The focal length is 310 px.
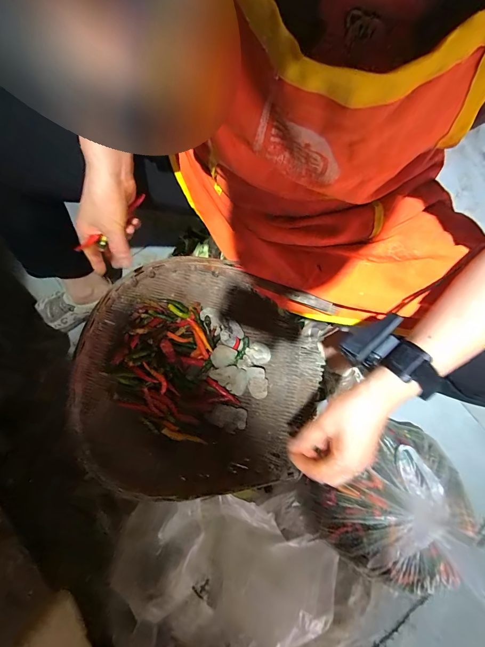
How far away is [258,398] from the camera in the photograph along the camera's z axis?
1.556 feet

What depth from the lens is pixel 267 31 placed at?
0.552 ft

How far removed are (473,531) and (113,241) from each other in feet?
2.663

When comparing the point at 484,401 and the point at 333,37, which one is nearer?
the point at 333,37

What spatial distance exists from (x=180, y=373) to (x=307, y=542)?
47.6cm

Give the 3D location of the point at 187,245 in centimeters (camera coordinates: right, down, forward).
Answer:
(-13.7, -19.4, 78.2)

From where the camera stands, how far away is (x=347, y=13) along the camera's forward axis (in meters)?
0.173

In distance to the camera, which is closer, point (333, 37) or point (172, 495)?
point (333, 37)

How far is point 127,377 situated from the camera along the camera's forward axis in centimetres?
46.2

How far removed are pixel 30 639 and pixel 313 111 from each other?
29.93 inches

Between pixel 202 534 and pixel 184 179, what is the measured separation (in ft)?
1.927

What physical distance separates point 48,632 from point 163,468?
0.341 m

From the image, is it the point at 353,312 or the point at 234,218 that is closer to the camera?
the point at 234,218

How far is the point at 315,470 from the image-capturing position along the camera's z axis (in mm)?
329

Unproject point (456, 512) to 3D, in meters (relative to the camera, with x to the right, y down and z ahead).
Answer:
(0.423, 0.373, 0.621)

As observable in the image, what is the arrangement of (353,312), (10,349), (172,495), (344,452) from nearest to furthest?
(344,452)
(172,495)
(353,312)
(10,349)

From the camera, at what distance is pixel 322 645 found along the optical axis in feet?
1.953

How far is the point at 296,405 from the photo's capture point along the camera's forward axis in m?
0.464

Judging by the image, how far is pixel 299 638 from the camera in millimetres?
524

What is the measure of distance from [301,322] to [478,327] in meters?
0.498

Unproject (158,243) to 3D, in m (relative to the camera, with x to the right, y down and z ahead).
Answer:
(-0.207, -0.196, 0.775)

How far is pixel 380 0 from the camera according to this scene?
0.164m

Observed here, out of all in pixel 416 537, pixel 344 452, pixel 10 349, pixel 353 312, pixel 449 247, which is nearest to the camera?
pixel 344 452
